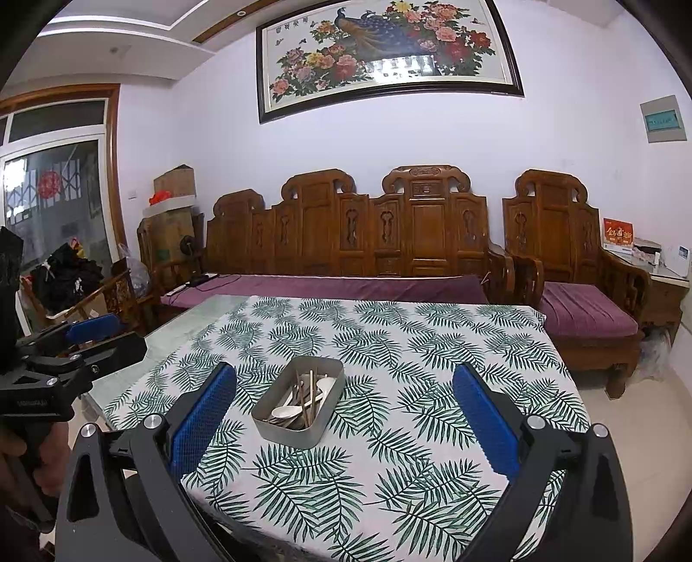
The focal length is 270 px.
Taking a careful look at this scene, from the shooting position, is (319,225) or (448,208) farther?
(319,225)

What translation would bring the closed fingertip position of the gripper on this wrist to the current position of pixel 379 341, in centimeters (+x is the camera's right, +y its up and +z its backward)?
(9.3, -9.7, -58.1)

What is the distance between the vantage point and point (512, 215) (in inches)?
50.02

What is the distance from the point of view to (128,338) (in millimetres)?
117

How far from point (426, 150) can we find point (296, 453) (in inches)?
62.57

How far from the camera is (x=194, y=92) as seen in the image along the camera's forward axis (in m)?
1.684

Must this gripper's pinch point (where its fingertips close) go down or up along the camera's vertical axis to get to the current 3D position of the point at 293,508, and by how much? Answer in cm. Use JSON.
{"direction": "down", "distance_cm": 27.9}

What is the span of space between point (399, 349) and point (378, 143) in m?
1.323

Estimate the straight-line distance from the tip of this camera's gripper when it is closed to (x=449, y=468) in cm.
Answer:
35.0

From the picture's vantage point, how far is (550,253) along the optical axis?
3.928 feet

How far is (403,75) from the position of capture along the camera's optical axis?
1218 millimetres

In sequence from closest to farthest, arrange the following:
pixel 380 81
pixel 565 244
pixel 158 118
pixel 565 244 < pixel 380 81 < pixel 158 118

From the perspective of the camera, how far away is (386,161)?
4.835 ft

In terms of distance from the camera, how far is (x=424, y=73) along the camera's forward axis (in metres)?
1.172

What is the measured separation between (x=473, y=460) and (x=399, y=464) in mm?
122

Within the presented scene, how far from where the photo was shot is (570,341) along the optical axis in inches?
29.34

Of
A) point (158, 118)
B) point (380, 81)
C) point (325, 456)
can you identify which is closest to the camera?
point (325, 456)

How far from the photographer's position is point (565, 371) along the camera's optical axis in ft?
1.480

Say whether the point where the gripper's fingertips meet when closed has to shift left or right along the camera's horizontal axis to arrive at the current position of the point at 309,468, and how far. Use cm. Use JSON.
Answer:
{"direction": "left", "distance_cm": 5.7}

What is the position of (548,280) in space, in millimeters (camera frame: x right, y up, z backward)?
(1193, 68, -1223)

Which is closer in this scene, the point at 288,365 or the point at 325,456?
the point at 325,456

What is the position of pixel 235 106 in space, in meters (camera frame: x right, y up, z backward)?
(-0.875, 1.491, -1.636)

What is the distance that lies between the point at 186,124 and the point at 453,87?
2302 mm

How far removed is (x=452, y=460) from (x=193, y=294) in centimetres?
174.8

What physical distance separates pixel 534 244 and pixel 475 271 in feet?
1.348

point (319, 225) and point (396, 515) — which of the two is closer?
point (396, 515)

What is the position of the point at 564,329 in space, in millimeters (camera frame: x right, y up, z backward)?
(855, -146, -765)
